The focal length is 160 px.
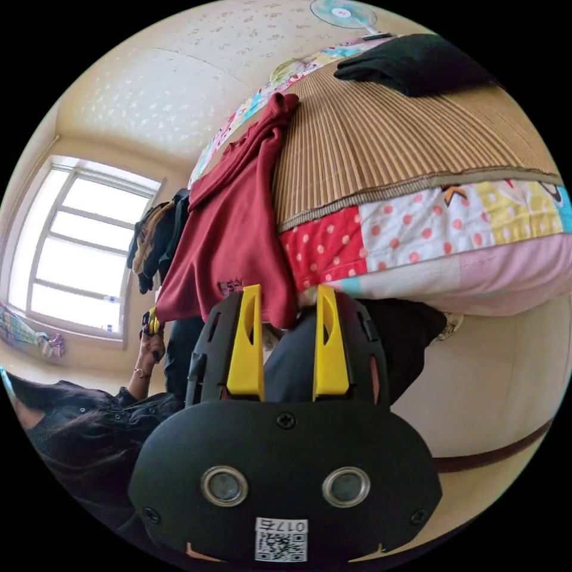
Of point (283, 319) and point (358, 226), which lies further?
point (283, 319)

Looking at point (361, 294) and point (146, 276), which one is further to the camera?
point (146, 276)

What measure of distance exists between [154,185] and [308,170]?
2372 millimetres

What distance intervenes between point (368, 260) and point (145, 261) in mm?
912

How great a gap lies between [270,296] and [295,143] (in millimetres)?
270

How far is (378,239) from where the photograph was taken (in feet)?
0.411

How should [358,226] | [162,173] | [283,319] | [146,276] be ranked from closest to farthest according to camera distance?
[358,226], [283,319], [146,276], [162,173]

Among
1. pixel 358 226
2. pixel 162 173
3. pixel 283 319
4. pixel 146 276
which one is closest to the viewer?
pixel 358 226

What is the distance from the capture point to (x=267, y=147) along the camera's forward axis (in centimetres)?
24.4

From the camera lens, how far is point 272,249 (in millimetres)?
195

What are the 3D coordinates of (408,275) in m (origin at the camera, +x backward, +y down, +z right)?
(-0.117, -0.014, 0.105)

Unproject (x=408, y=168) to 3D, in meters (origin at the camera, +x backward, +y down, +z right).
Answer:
(-0.097, -0.109, 0.109)

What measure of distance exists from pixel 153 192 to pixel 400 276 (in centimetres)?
255.2

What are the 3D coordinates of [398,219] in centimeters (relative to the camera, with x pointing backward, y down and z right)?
(-11.1, -6.0, 9.5)

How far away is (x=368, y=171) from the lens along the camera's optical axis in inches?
4.95

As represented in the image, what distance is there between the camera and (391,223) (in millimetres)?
116

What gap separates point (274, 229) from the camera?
0.207 m

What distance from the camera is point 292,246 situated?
188mm

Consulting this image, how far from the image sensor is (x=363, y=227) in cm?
13.3

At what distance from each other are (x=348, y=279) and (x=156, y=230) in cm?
87.3

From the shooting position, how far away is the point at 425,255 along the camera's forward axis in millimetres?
101

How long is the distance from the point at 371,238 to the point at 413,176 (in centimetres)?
7.1
